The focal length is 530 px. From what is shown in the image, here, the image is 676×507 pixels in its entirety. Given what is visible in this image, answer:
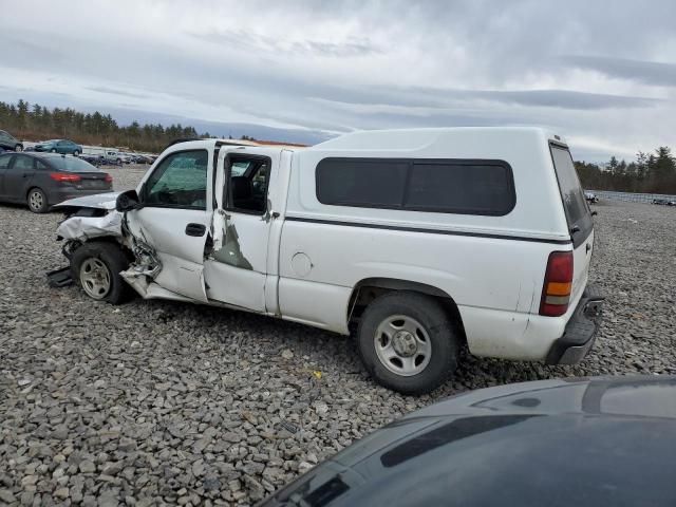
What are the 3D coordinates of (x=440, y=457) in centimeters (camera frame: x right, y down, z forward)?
(34, 68, 174)

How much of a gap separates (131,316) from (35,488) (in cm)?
284

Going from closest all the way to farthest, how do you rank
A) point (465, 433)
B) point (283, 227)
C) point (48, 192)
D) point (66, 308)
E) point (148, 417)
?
point (465, 433)
point (148, 417)
point (283, 227)
point (66, 308)
point (48, 192)

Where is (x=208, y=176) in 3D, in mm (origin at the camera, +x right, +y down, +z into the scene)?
(-1230, -728, 4996)

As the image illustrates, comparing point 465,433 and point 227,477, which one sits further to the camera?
point 227,477

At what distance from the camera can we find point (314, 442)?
3.56m

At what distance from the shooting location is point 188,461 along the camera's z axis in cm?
327

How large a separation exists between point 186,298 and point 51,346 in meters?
1.27

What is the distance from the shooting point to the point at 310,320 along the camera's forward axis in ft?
15.1

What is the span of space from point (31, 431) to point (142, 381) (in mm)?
909

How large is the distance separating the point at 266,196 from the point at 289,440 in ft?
6.91

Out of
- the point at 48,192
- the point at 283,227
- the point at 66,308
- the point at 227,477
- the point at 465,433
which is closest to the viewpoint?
the point at 465,433

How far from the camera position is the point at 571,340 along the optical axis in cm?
371

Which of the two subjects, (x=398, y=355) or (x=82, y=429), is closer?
(x=82, y=429)

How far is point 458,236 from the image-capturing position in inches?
151

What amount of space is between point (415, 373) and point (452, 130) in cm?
191

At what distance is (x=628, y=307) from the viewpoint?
7.52 metres

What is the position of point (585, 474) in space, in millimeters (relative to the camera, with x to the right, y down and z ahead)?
(691, 617, 1465)

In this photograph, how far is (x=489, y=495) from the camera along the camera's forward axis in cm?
146

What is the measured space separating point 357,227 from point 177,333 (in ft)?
7.59

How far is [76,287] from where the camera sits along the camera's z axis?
6.48 metres

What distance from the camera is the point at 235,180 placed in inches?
196

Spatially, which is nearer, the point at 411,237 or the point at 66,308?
the point at 411,237
